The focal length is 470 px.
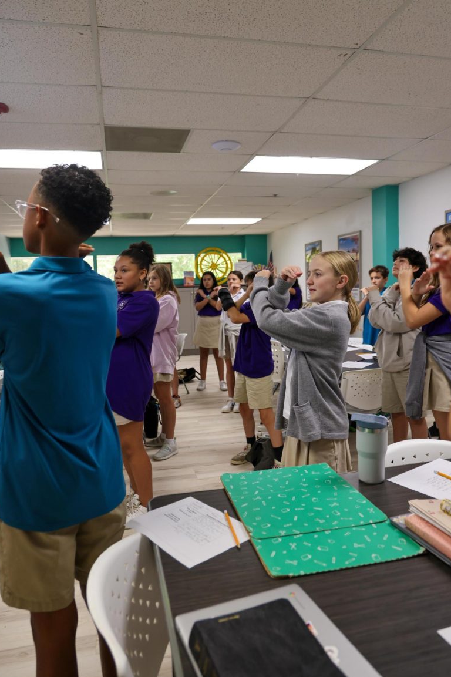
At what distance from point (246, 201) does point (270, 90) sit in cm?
397

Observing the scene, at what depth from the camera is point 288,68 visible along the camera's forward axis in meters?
2.70

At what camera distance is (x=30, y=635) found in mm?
1826

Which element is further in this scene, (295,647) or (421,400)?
(421,400)

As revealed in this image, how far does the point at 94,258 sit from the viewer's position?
11.8m

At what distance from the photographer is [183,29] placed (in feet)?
7.47

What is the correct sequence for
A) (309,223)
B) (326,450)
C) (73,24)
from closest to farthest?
(326,450), (73,24), (309,223)

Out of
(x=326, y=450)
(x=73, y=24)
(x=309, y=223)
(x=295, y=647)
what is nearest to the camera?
(x=295, y=647)

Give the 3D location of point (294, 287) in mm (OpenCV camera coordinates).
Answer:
(613, -454, 4149)

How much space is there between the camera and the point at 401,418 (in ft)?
10.8

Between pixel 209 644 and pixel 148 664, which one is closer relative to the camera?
pixel 209 644

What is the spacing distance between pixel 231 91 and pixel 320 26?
85cm

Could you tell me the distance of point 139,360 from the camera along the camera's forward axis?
2.22 metres

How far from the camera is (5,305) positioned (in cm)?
101

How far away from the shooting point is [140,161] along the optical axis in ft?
15.3

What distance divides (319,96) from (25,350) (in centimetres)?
288

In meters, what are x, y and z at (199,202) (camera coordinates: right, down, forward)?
(-0.39, -2.05, 7.02)

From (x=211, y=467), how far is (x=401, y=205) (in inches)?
173

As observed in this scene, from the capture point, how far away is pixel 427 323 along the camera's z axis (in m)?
2.30

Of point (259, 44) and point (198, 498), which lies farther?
point (259, 44)

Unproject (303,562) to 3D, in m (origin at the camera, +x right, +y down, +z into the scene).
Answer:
(0.15, 0.42, 0.88)

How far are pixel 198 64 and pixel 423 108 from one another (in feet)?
5.83

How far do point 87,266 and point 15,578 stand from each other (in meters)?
0.77
